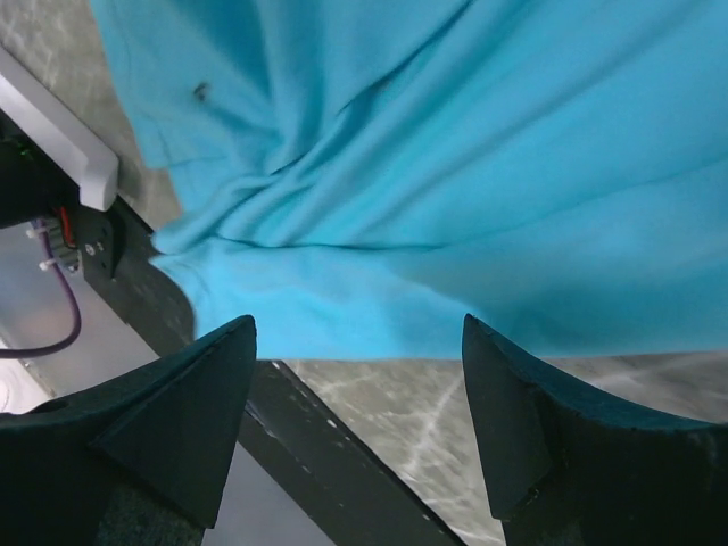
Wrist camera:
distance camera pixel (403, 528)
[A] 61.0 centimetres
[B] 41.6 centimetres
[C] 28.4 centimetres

C

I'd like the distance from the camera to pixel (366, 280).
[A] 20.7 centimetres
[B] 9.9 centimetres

A

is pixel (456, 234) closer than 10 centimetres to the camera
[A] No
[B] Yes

A

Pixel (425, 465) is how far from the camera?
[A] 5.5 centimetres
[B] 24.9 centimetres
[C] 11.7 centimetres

B

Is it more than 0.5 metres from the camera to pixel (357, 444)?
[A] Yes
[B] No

B

